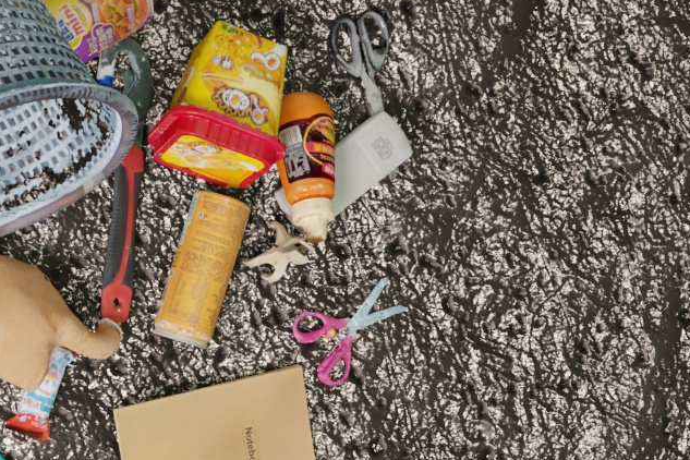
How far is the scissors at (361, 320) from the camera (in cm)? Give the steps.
Edges: (292, 335), (389, 279)
Physical size parallel to the image plane ≈ 11.6 cm
Size in pixels = √((389 − 292)² + (335 − 279)²) = 112 px
Focal length ≈ 1000 px
Depth = focal length × physical size ÷ size in pixels = 1000 × 11.6 ÷ 112 = 103.6 cm
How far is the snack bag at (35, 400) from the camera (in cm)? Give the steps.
Edges: (62, 347), (27, 434)
Physical size parallel to the image plane ≈ 8.8 cm
Size in pixels = √((62 − 27)² + (434 − 347)²) = 94 px
Depth = focal length × physical size ÷ size in pixels = 1000 × 8.8 ÷ 94 = 93.6 cm
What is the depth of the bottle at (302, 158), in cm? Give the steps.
Edges: (309, 91), (309, 241)
Physical size parallel to the image plane ≈ 14.6 cm
Size in pixels = 241 − 91 = 150 px
Depth = focal length × physical size ÷ size in pixels = 1000 × 14.6 ÷ 150 = 97.3 cm
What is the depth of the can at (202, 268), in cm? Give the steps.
Edges: (224, 195), (179, 341)
Physical size parallel to the image plane ≈ 14.8 cm
Size in pixels = √((224 − 179)² + (341 − 195)²) = 153 px
Depth = focal length × physical size ÷ size in pixels = 1000 × 14.8 ÷ 153 = 96.7 cm
